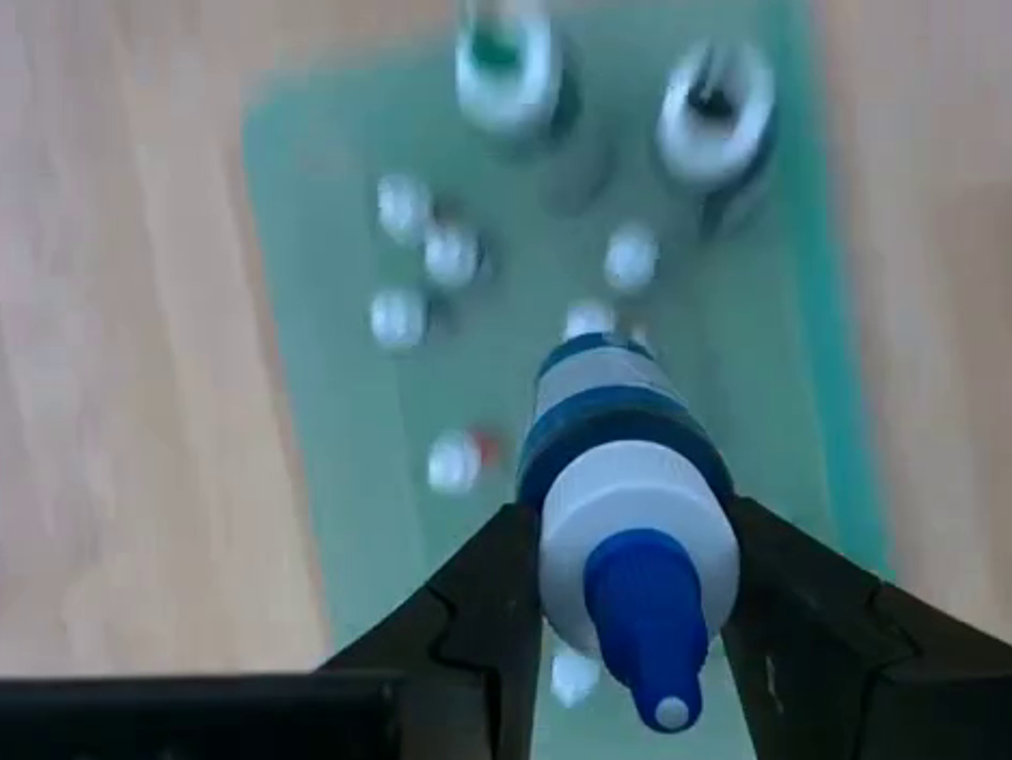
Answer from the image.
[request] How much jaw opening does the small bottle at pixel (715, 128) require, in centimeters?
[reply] 4.5 centimeters
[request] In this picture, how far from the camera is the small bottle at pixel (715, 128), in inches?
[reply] 10.9 inches
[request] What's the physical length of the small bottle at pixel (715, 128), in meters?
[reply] 0.077 meters
